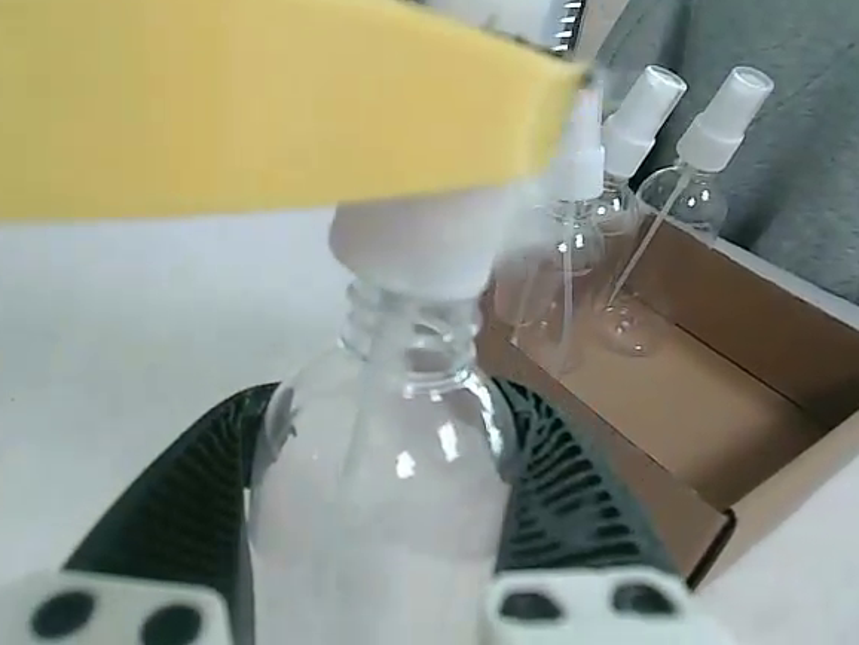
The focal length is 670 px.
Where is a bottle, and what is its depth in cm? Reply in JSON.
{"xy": [385, 452], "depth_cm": 10.1}
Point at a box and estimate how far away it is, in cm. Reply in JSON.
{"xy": [721, 428], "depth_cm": 34.3}
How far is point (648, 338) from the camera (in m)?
0.390
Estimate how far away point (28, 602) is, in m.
0.072
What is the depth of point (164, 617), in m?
0.071
